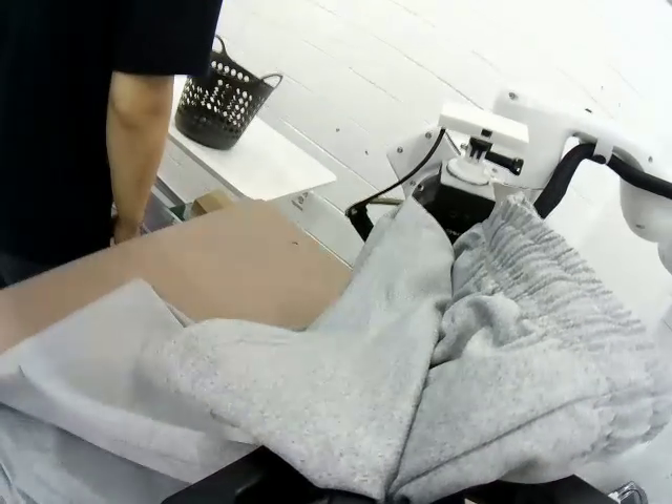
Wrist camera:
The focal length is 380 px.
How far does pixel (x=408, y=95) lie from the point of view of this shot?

1.518 metres

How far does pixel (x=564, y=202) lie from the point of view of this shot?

1.463 metres

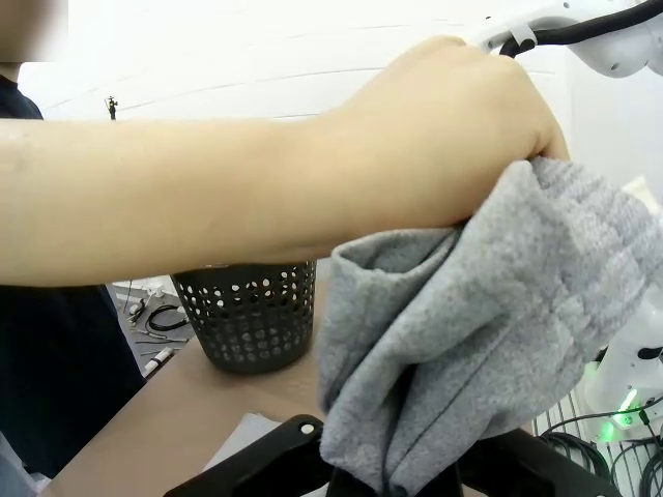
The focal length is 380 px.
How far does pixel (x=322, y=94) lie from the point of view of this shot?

1.588 metres

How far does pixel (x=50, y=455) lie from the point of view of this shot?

0.375 metres

